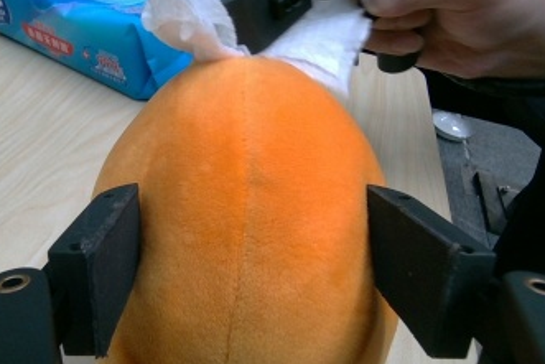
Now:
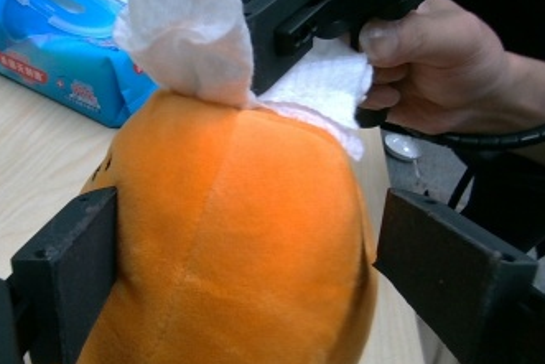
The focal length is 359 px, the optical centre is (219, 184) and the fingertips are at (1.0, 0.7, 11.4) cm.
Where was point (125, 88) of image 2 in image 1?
[151, 57]
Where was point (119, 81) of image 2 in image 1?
[145, 50]
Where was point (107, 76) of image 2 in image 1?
[133, 45]
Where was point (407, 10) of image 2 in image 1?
out of view
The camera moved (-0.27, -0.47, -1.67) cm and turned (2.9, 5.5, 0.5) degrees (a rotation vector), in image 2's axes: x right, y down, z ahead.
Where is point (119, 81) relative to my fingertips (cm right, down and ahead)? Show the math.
Match in image 1: (145, 50)
Lens distortion: small
Corrected for the turn = (145, 50) rotated by (-2.9, -5.5, -0.5) degrees = (109, 68)
Shift in y = 68 - 81 = -13 px
Pixels from centre = 68 - 184 = -116 px
Depth = (focal length * move down - pixels from centre * move ahead) / shift = (359 * (-0.47) - (-116) * (-1.67)) / (-13) = (-168.73 - 193.72) / (-13) = -362.45 / (-13) = 27.9 cm
Right of the camera = (x - centre x) * depth / focal length = (119 - 219) * 27.9 / 359 = -7.8 cm
Down from the camera = (y - centre y) * depth / focal length = (81 - 184) * 27.9 / 359 = -8.0 cm
Offset = (right, down, depth) - fingertips = (-7.8, -8.0, 27.9) - (1.0, 0.7, 11.4) = (-8.8, -8.7, 16.5) cm
Between the fingers? no
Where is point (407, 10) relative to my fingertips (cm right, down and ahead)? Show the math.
Match in image 1: out of view, so can't triangulate
Depth by eye ≈ 13.0 cm
Right of the camera = (x - centre x) * depth / focal length = (407 - 219) * 13.0 / 359 = 6.8 cm
Down from the camera = (y - centre y) * depth / focal length = (10 - 184) * 13.0 / 359 = -6.3 cm
Offset = (right, down, depth) - fingertips = (6.8, -6.3, 13.0) - (1.0, 0.7, 11.4) = (5.8, -7.0, 1.6) cm
Between the fingers? no
